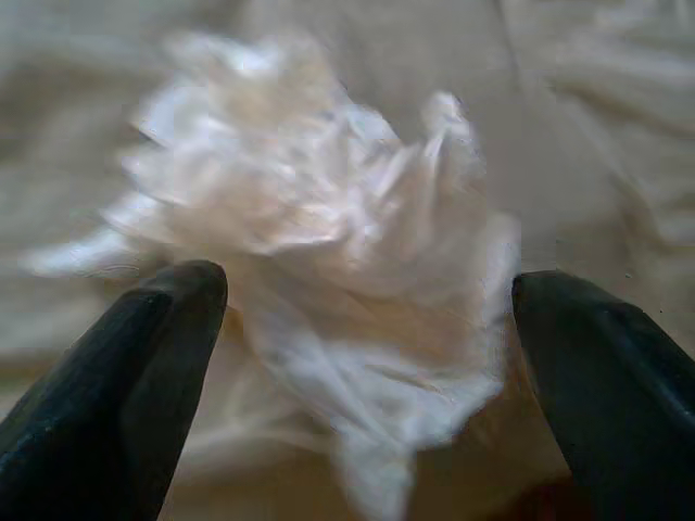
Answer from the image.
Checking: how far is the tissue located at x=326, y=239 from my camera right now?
11.3 centimetres
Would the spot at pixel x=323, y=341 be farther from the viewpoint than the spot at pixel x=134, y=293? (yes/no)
yes
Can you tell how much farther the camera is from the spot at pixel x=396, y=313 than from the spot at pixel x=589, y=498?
5.2 centimetres
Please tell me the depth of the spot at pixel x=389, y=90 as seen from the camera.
18.0 centimetres
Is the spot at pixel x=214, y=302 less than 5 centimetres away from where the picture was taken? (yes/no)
no
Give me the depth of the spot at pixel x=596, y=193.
19.4 centimetres
